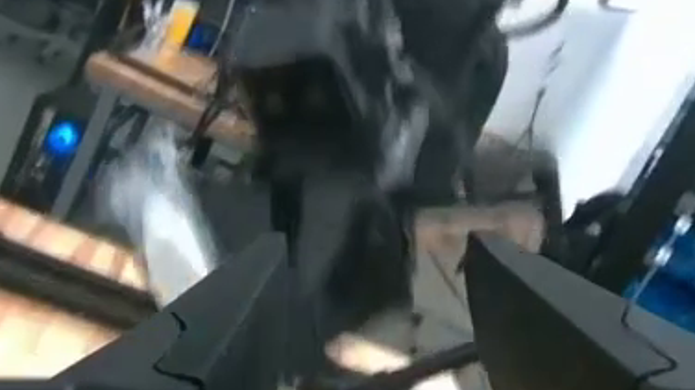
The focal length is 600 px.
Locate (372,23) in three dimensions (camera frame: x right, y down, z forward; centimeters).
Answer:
(0.9, -6.7, 22.9)

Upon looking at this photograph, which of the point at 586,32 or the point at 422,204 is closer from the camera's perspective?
the point at 422,204

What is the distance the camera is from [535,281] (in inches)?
3.33

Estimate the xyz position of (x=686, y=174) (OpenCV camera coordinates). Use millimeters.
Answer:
(396, -25, 708)

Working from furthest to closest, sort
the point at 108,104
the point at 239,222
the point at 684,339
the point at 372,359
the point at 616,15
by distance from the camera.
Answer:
the point at 616,15, the point at 108,104, the point at 372,359, the point at 239,222, the point at 684,339

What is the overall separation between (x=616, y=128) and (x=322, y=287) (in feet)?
15.379

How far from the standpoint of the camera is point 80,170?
6.164ft

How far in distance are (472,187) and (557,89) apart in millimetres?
5051

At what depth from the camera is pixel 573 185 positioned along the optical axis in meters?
4.606

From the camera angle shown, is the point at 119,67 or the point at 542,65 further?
the point at 542,65

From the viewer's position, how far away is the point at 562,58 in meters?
4.907

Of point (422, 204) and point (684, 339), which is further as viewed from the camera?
point (422, 204)

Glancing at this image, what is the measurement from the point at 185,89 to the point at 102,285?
135.1 cm

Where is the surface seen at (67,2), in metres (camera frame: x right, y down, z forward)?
(-2.118, -1.450, 4.339)

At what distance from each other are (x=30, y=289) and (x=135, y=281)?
0.482 ft

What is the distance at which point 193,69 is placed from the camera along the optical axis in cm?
224.1

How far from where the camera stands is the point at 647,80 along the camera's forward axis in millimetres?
4268

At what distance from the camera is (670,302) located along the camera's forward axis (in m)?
4.821

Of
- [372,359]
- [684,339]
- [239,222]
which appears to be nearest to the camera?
[684,339]

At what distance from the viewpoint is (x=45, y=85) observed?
3883 mm

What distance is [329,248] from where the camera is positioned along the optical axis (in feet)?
0.672

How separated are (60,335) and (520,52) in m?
4.774

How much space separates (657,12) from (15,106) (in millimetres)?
4262
